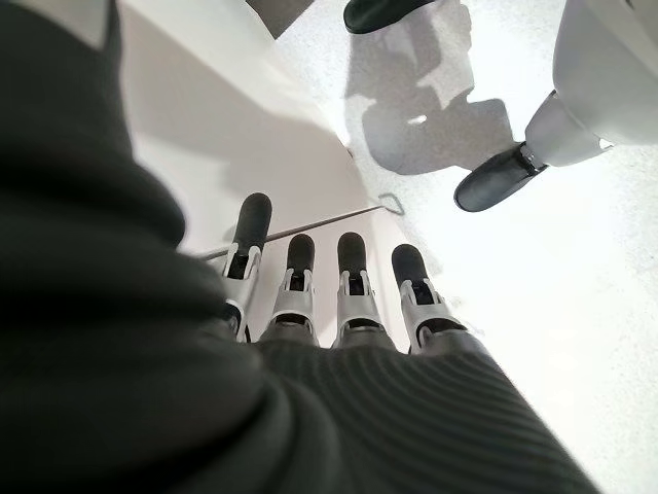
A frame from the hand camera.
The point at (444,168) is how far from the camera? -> 50.5 centimeters, roughly.
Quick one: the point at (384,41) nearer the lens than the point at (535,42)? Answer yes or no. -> no
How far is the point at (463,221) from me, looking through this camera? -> 50.2 centimeters, roughly.
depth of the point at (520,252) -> Its depth is about 47.5 centimeters.
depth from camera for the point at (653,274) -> It's 41.5 centimeters away.
